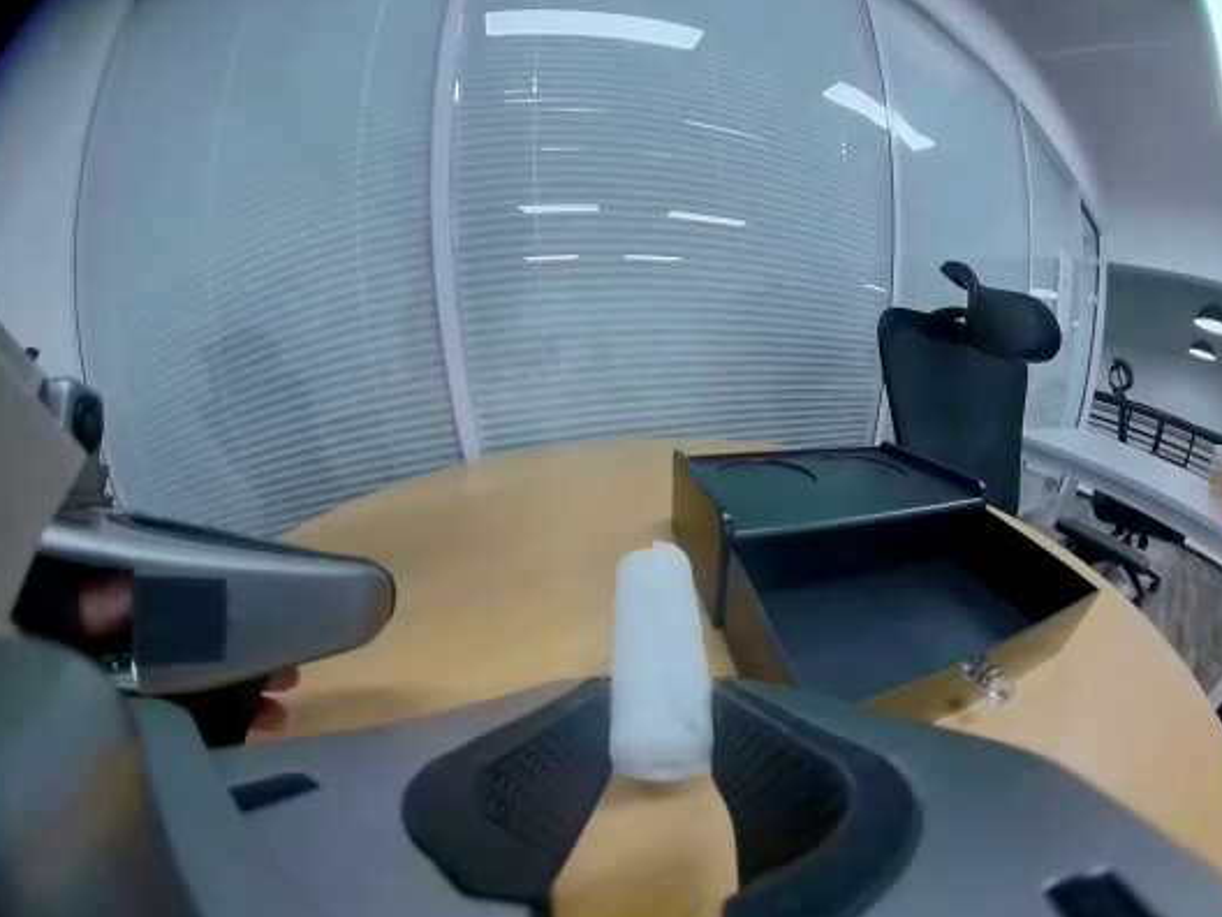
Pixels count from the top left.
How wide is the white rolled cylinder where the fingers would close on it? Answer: 3 cm.
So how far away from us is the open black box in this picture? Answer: 24 cm.
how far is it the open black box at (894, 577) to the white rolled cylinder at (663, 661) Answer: 22 cm.
